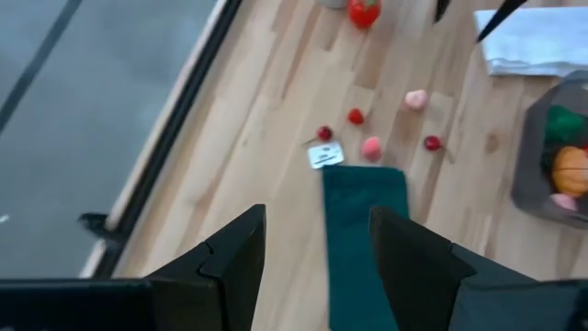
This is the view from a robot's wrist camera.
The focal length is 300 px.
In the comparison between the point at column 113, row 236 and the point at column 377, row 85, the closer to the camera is the point at column 113, row 236.
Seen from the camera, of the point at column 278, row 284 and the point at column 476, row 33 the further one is the point at column 476, row 33.
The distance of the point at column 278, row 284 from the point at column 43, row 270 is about 146.2cm.
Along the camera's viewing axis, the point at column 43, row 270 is 132.5cm out.
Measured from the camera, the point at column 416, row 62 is 49.9cm away.
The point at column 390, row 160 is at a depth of 45.9cm.
